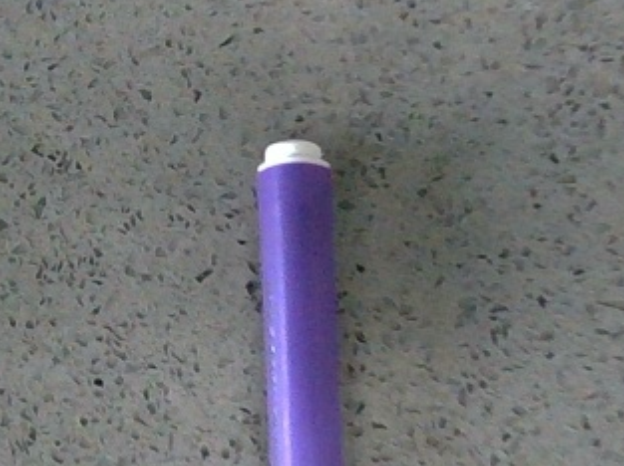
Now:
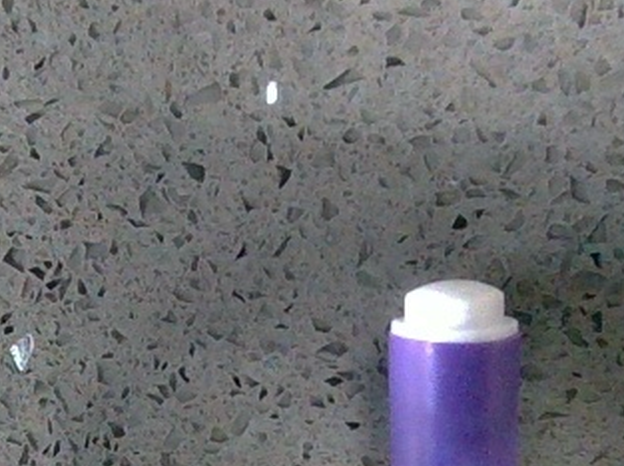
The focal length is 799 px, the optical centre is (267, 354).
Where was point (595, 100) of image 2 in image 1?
[371, 47]
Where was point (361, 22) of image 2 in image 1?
[239, 10]
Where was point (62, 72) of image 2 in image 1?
[69, 42]
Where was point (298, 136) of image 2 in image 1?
[205, 74]
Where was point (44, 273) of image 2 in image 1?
[55, 158]
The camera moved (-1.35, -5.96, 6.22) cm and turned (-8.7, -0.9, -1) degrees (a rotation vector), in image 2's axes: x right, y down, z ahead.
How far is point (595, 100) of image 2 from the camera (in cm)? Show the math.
In image 1: (371, 47)
Lens distortion: small
Corrected for the turn = (371, 47) rotated by (8.7, 0.9, 1) degrees = (399, -101)
Parallax in y = -101 - 100 = -201 px
Pixels from centre = -101 - 354 = -455 px
Depth = (focal length * move down - pixels from centre * move ahead) / parallax = (799 * (-5.96) - (-455) * 6.22) / (-201) = (-4762.04 - (-2830.1)) / (-201) = -1931.94 / (-201) = 9.6 cm
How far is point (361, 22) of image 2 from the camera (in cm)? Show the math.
In image 1: (239, 10)
Lens distortion: small
Corrected for the turn = (239, 10) rotated by (8.7, 0.9, 1) degrees = (257, -145)
Parallax in y = -145 - 22 = -167 px
Pixels from centre = -145 - 354 = -499 px
Depth = (focal length * move down - pixels from centre * move ahead) / parallax = (799 * (-5.96) - (-499) * 6.22) / (-167) = (-4762.04 - (-3103.78)) / (-167) = -1658.26 / (-167) = 9.9 cm
